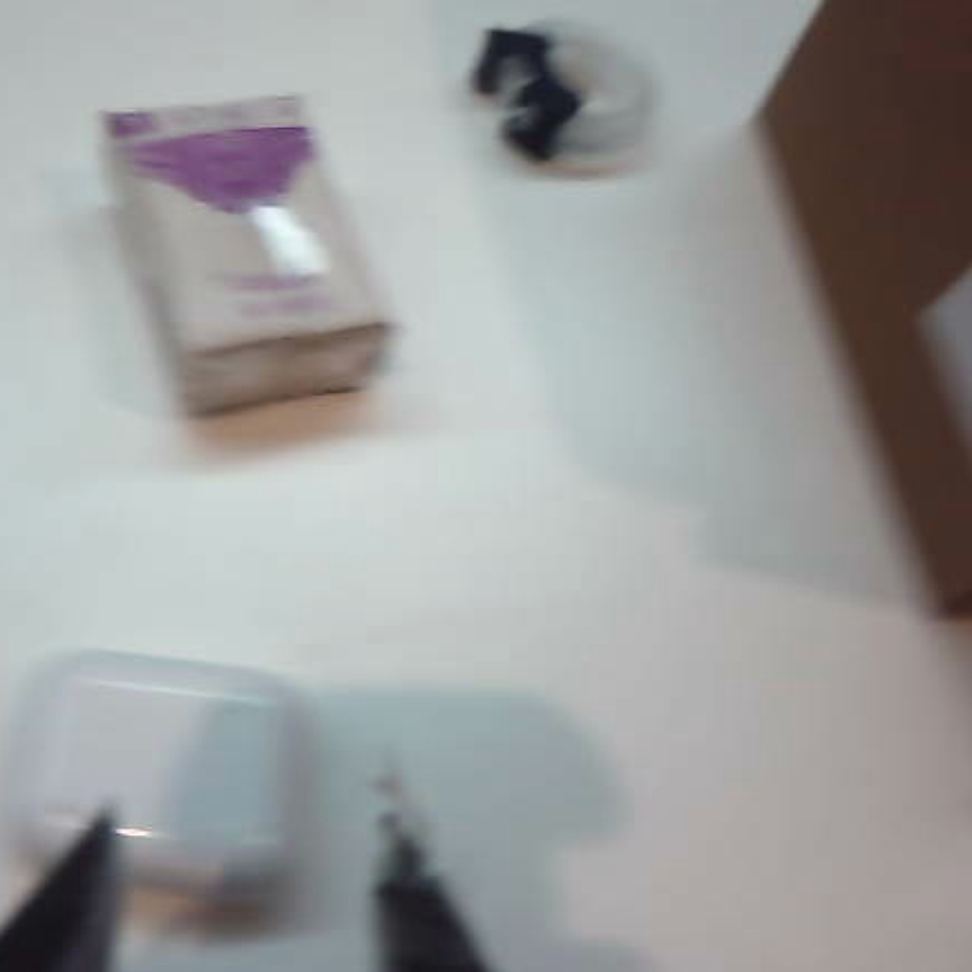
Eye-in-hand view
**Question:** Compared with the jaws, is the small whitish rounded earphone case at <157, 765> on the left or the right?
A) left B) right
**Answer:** A

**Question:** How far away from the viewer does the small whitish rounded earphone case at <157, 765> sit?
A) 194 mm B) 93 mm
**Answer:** A

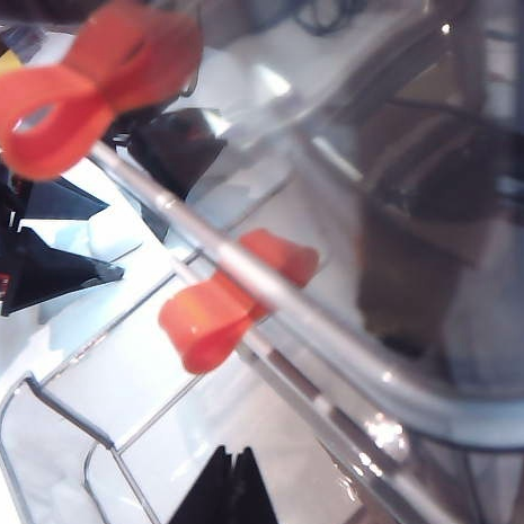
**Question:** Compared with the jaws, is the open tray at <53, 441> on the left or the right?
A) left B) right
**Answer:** A

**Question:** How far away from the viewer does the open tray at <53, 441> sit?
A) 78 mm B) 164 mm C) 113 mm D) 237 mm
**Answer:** B

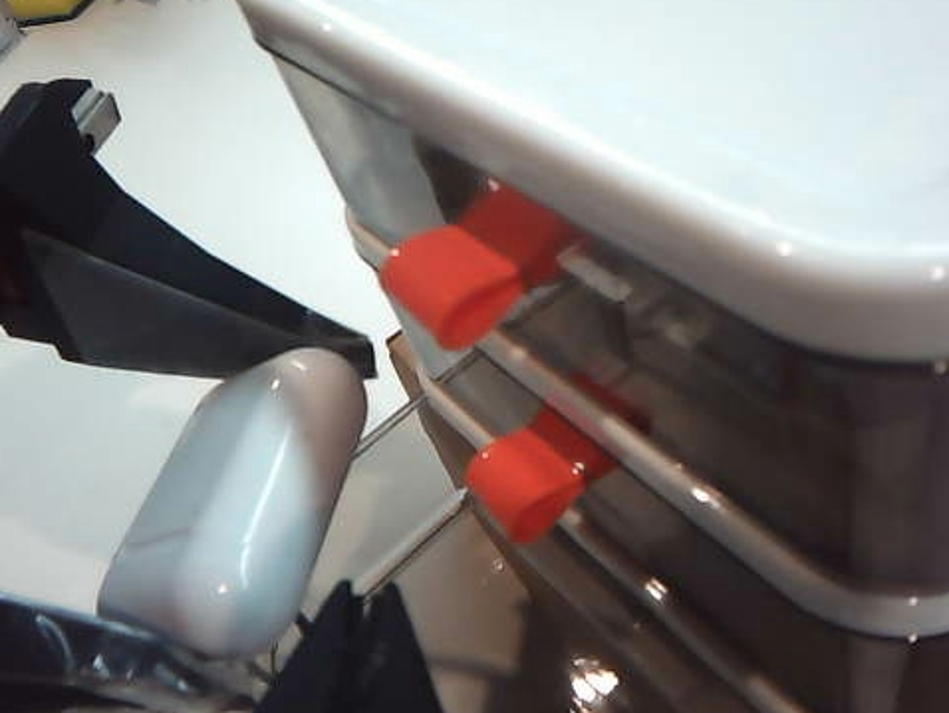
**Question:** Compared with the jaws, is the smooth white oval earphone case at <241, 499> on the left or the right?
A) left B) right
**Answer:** A

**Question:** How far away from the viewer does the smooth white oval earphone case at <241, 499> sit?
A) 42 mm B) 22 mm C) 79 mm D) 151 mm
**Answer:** D

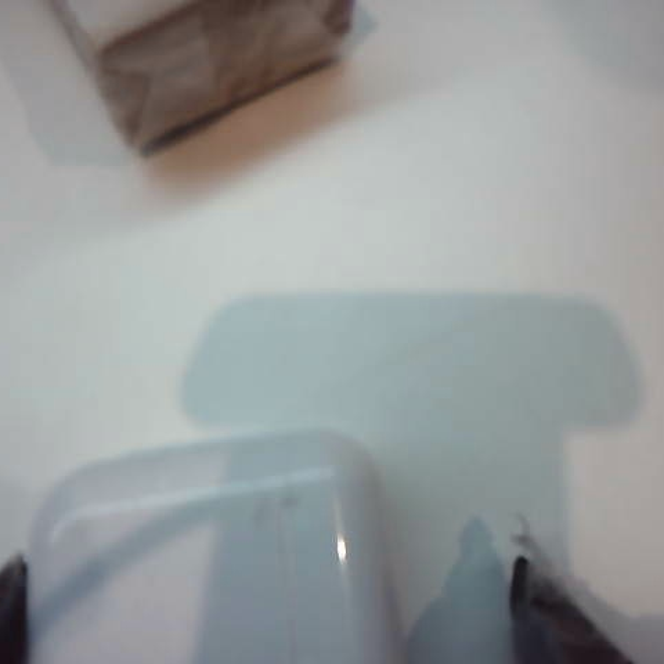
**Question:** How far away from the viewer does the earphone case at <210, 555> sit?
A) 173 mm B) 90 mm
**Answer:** B

